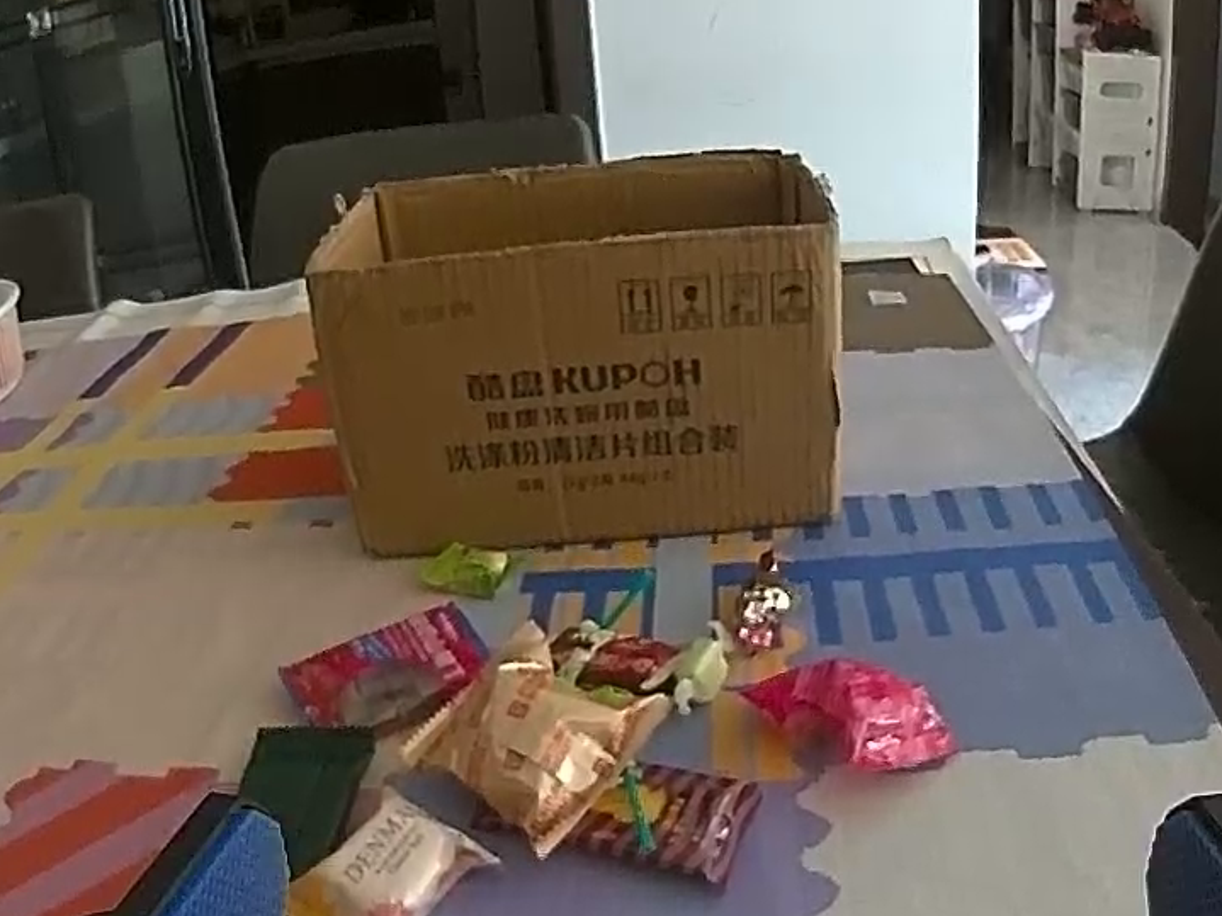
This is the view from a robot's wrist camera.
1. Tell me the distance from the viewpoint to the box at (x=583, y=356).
about 44.4 cm
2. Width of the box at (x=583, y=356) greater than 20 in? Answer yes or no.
no
